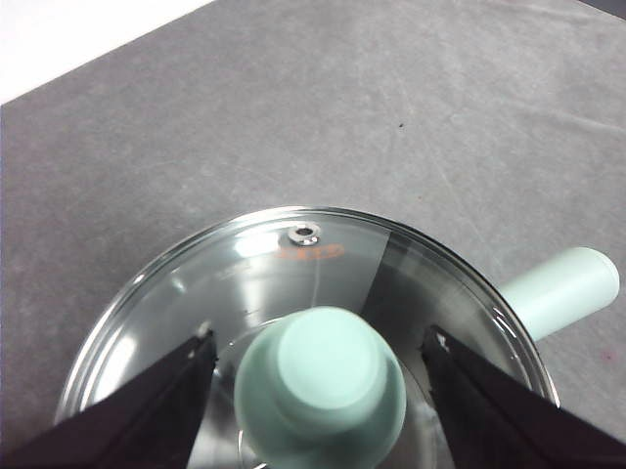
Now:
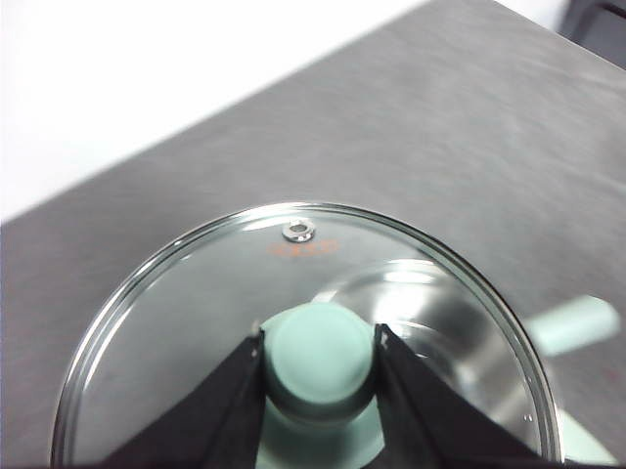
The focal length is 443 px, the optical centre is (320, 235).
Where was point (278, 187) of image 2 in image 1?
[159, 155]
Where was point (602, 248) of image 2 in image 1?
[573, 196]
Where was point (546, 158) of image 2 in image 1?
[496, 98]
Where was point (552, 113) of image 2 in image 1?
[497, 48]
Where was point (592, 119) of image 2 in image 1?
[543, 52]
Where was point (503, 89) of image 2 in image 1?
[438, 25]
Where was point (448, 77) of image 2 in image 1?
[373, 15]
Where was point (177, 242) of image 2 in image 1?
moved
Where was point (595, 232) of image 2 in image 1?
[563, 177]
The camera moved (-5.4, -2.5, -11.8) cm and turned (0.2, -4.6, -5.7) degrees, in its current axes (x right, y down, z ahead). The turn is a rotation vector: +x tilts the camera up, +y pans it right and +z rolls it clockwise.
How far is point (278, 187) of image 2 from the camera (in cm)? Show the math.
Match in image 1: (159, 155)
Lens distortion: small
Without the rotation = (159, 155) rotated by (-0.2, 4.6, 5.7) degrees = (207, 145)
Shift in x = 207 - 278 = -71 px
Pixels from centre = 207 - 320 = -113 px
Depth = (focal length * move right - pixels from centre * move ahead) / shift = (443 * (-5.4) - (-113) * (-11.8)) / (-71) = (-2392.2 - 1333.4) / (-71) = -3725.6 / (-71) = 52.5 cm
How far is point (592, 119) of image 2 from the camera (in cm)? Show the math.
Match in image 1: (543, 52)
Lens distortion: small
Without the rotation = (543, 52) rotated by (-0.2, 4.6, 5.7) degrees = (607, 71)
Shift in y = 71 - 119 = -48 px
Pixels from centre = 71 - 235 = -164 px
Depth = (focal length * move down - pixels from centre * move ahead) / shift = (443 * (-2.5) - (-164) * (-11.8)) / (-48) = (-1107.5 - 1935.2) / (-48) = -3042.7 / (-48) = 63.4 cm
